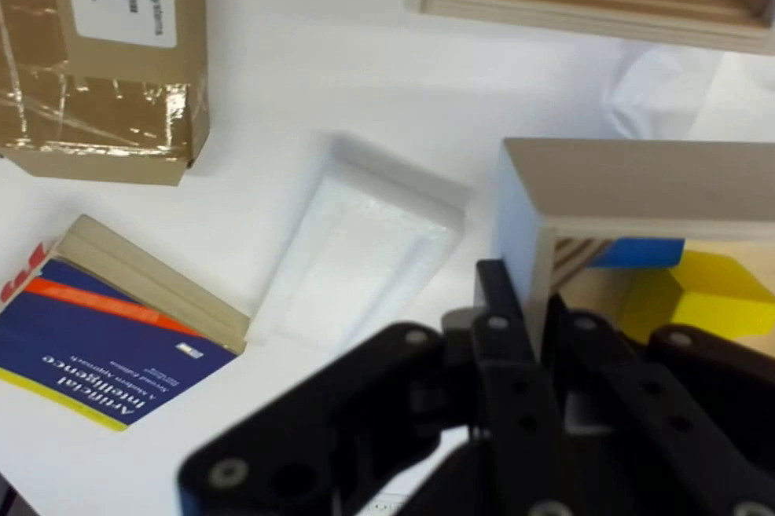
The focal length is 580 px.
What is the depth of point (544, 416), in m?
0.090
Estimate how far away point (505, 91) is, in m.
0.386
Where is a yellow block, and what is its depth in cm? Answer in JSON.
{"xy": [720, 299], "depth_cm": 16.8}
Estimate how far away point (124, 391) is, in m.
0.604
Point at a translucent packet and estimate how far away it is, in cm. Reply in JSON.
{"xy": [350, 257], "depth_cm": 47.8}
